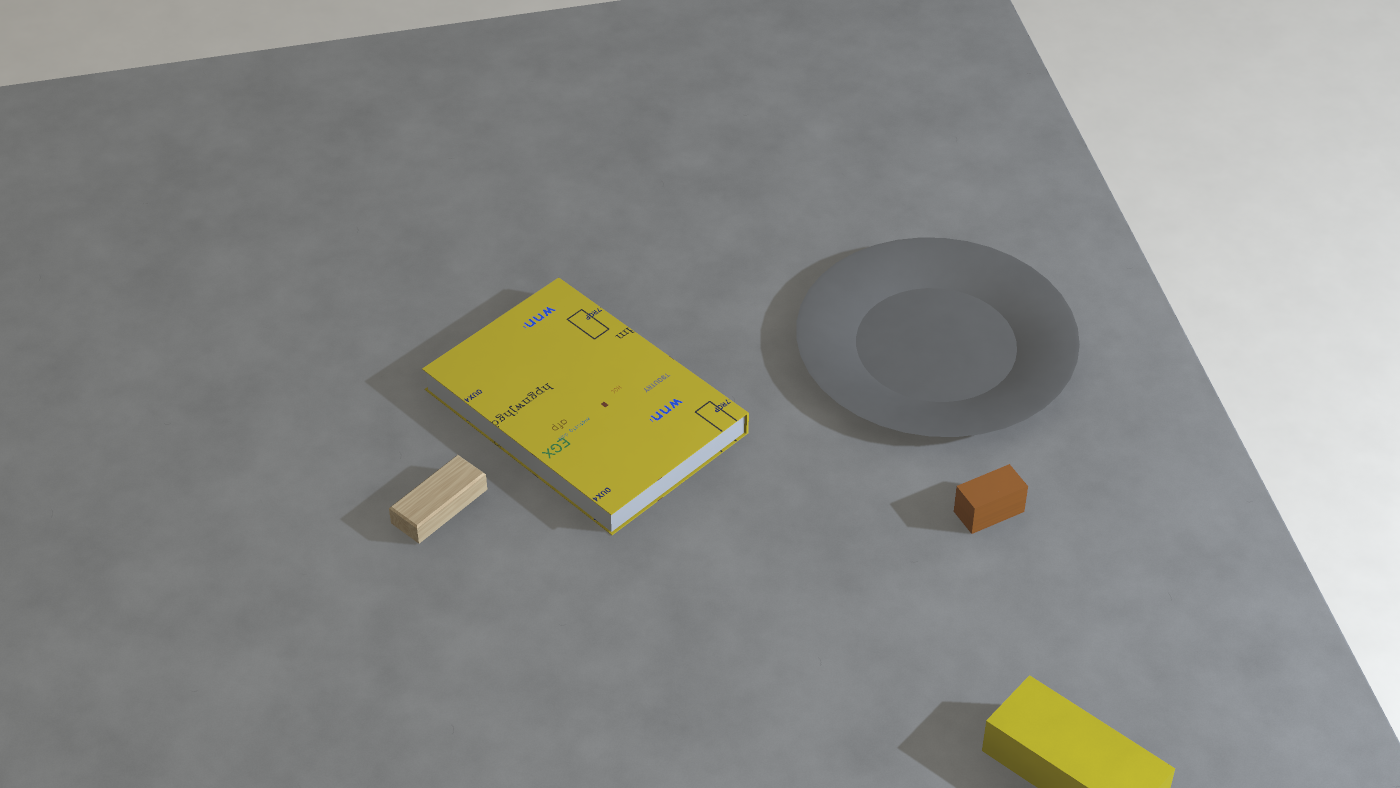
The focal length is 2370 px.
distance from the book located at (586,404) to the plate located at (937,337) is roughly 0.3 m
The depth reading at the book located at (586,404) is 1.7 m.
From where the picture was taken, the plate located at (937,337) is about 1.8 m away.
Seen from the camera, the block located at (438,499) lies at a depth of 1.6 m.
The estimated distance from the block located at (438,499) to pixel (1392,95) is 1.8 m.
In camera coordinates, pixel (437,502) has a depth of 1.6 m.
